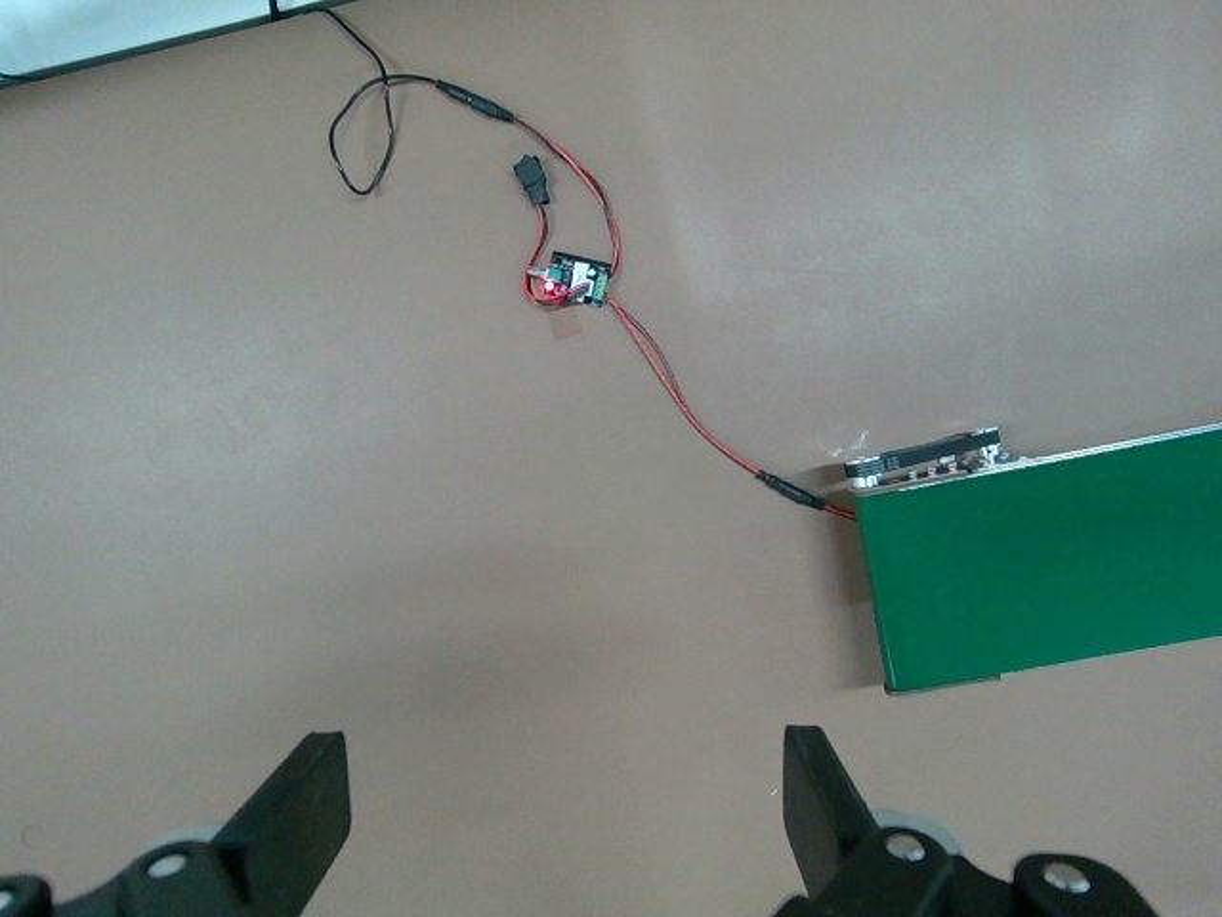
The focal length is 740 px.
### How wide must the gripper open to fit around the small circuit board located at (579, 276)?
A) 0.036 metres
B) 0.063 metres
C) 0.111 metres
A) 0.036 metres

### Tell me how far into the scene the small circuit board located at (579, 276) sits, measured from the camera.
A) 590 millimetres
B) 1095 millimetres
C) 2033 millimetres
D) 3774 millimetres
A) 590 millimetres

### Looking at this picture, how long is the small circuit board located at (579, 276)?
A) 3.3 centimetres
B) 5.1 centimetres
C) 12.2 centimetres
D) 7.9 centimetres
B) 5.1 centimetres

